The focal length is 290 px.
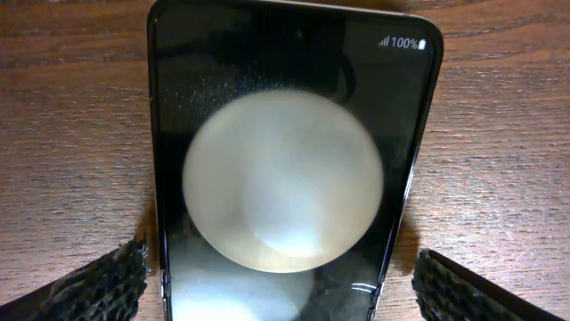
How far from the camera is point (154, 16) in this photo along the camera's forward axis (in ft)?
0.238

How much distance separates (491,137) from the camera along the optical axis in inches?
3.47

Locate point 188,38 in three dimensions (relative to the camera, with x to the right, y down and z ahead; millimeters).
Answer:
(-25, -31, 74)

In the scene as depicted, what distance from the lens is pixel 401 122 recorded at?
0.083 m

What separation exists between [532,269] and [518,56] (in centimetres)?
7.7

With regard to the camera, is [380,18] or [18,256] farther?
[18,256]

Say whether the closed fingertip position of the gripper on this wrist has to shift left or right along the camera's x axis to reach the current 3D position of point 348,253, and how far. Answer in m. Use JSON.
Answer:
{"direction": "right", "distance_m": 0.022}

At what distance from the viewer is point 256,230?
0.087 metres

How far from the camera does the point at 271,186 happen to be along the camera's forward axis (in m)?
0.082

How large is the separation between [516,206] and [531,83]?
0.132ft

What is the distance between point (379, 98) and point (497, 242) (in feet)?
0.228

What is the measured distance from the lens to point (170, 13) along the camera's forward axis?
72 millimetres

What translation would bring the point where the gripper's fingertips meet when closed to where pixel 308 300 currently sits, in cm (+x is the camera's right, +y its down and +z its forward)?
(0.9, 1.5, 0.6)

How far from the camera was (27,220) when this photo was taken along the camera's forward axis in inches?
3.71

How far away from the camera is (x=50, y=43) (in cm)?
7.7

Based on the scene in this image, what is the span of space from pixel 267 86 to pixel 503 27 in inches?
2.61

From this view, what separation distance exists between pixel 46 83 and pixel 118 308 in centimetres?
6.7

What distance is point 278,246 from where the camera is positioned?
0.292 feet

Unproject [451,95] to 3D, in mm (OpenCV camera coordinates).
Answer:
(48, -19, 84)

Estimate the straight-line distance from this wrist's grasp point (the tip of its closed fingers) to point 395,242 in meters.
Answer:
0.040

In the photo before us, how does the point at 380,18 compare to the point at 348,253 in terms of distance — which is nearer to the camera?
the point at 380,18

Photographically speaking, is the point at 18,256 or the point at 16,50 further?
the point at 18,256

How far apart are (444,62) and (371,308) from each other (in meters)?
0.084

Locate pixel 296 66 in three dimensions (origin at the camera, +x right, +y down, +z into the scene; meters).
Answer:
(0.003, -0.025, 0.077)
